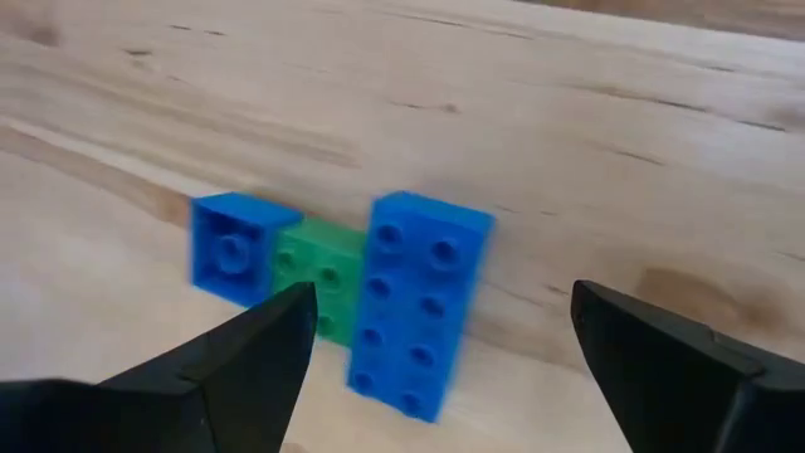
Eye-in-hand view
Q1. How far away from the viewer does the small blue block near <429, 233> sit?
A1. 4.3 inches.

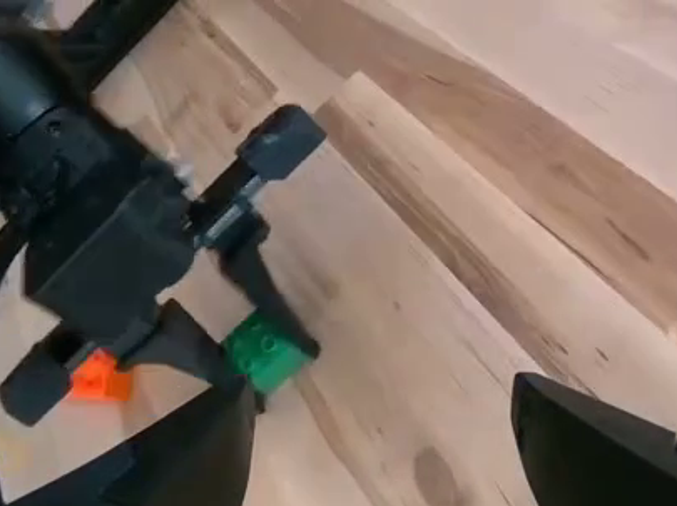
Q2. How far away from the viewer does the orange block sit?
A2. 13.1 inches.

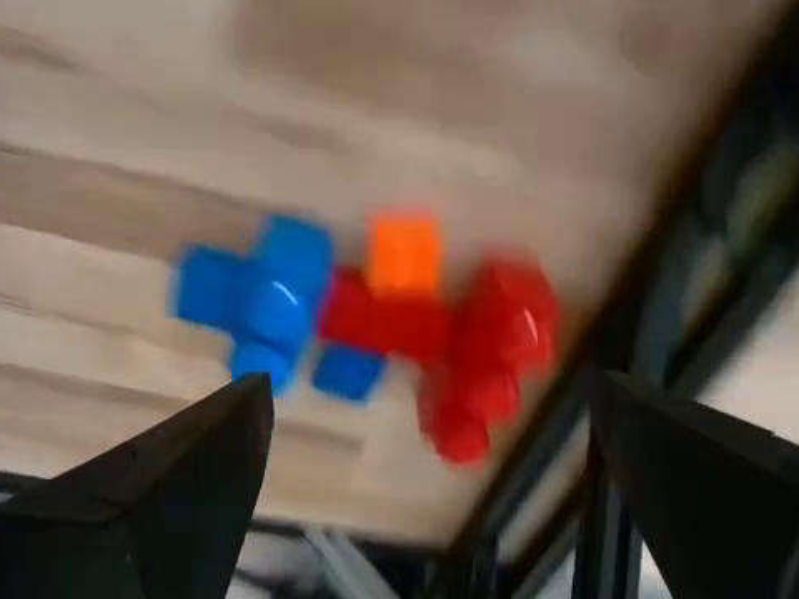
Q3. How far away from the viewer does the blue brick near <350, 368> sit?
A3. 10.9 inches.

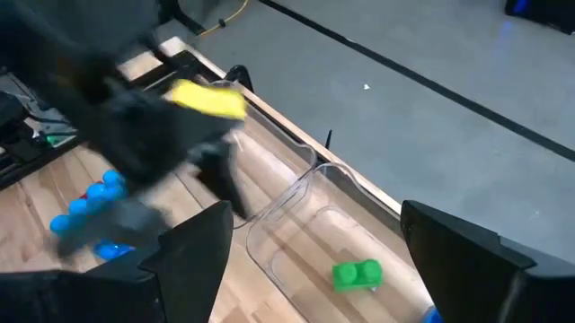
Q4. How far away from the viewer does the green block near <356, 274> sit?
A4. 15.0 inches.

